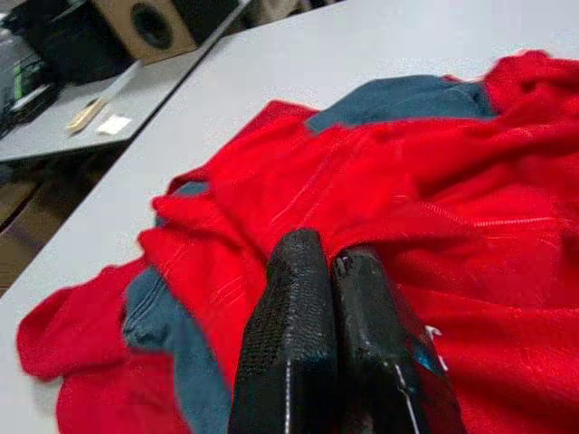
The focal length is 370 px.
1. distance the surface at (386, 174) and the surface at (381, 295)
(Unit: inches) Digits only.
6.8
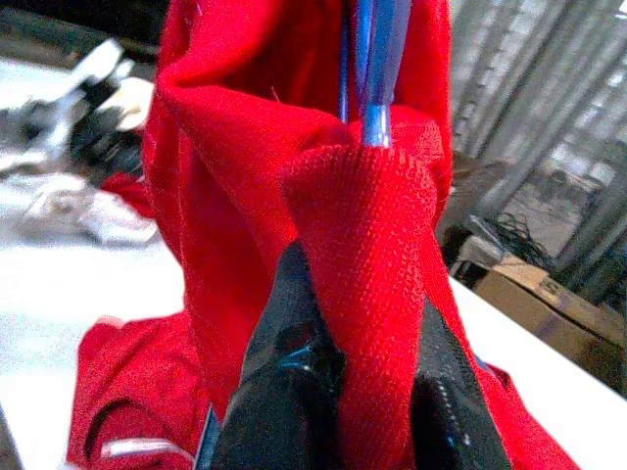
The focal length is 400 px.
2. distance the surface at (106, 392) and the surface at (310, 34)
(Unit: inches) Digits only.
12.1
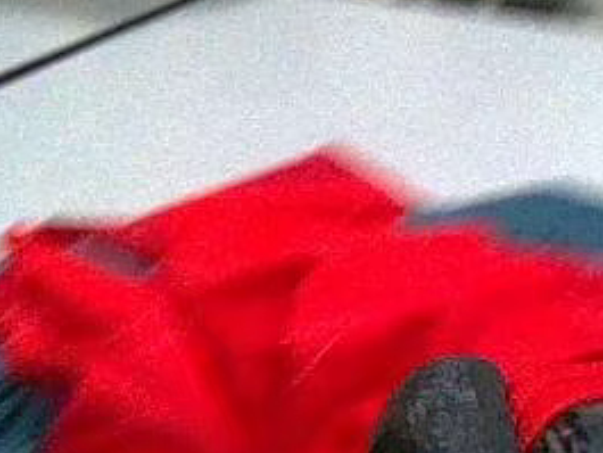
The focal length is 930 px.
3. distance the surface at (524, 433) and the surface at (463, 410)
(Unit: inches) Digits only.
0.3
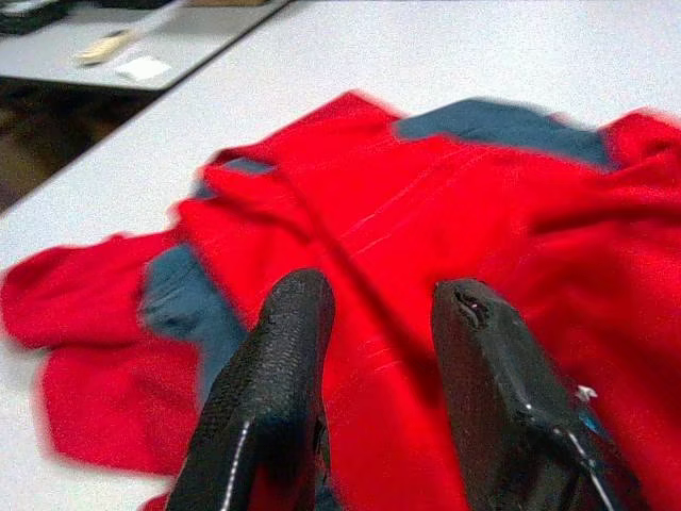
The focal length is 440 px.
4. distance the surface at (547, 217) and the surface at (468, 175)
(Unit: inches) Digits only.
2.0
